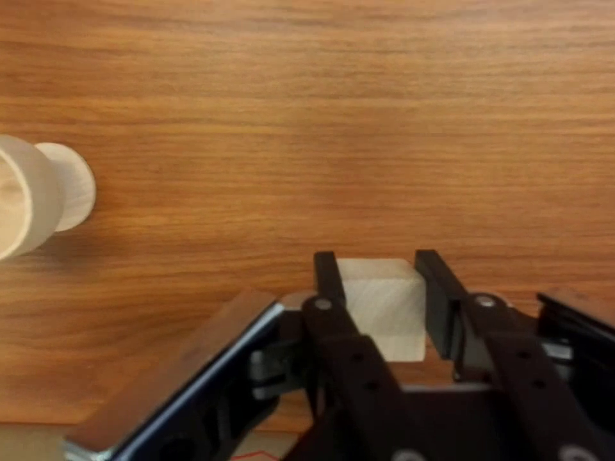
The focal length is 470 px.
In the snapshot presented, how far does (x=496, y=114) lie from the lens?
21.6 cm

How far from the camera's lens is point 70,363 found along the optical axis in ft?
0.816

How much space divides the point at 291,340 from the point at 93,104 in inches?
6.58

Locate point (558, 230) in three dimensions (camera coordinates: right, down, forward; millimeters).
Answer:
(119, 0, 225)

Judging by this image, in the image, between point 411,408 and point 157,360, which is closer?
point 411,408

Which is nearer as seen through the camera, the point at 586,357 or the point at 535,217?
the point at 586,357

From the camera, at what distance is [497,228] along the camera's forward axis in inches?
8.91

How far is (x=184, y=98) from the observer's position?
220mm

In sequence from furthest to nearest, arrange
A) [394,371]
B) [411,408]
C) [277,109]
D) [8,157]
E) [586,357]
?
[394,371] > [277,109] > [8,157] > [586,357] > [411,408]

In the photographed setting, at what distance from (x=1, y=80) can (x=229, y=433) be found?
0.686ft

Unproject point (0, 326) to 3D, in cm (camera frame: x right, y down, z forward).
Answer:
(-16.2, 5.1, 24.7)

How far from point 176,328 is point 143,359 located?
0.084ft

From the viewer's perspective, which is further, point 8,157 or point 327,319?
point 8,157

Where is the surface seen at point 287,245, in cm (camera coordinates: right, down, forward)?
(-1.0, 0.7, 23.2)

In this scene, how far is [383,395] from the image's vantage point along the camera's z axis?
85mm

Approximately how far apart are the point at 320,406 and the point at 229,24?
6.92 inches

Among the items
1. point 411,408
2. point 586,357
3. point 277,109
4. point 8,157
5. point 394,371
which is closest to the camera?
point 411,408

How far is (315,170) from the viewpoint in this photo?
0.737ft

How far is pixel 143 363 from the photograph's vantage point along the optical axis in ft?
0.810

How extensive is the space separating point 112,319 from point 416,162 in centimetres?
17.3

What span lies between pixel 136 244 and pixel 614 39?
0.788ft

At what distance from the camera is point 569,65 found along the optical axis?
0.692 ft

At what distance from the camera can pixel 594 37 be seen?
208 millimetres
